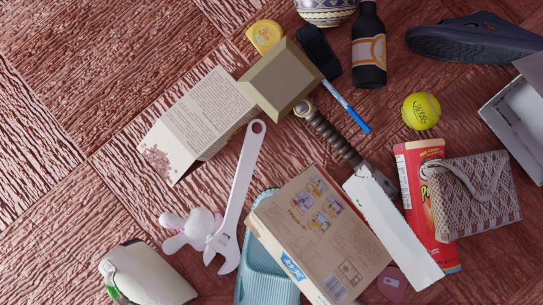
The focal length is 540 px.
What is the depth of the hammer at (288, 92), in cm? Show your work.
Edges: (258, 59), (397, 198)
Physical size across the line of sight ≈ 32.3 cm
Size in the image = sqrt((397 - 258)^2 + (198 - 59)^2) = 197 px
Depth = focal length * physical size / size in the image = 540 * 32.3 / 197 = 88.5 cm
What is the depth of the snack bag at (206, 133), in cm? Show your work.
Edges: (152, 167), (240, 88)
Physical size across the line of sight ≈ 20.4 cm
Size in the image = sqrt((240 - 152)^2 + (167 - 88)^2) = 118 px
Depth = focal length * physical size / size in the image = 540 * 20.4 / 118 = 93.4 cm
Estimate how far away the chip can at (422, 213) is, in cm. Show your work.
Edges: (428, 139), (446, 273)
Physical size across the line of sight ≈ 22.3 cm
Size in the image = sqrt((446 - 428)^2 + (273 - 139)^2) = 135 px
Depth = focal length * physical size / size in the image = 540 * 22.3 / 135 = 89.2 cm
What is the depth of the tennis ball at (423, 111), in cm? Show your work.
Edges: (400, 111), (441, 111)
Physical size across the line of sight ≈ 6.9 cm
Size in the image = 441 - 400 = 41 px
Depth = focal length * physical size / size in the image = 540 * 6.9 / 41 = 90.9 cm
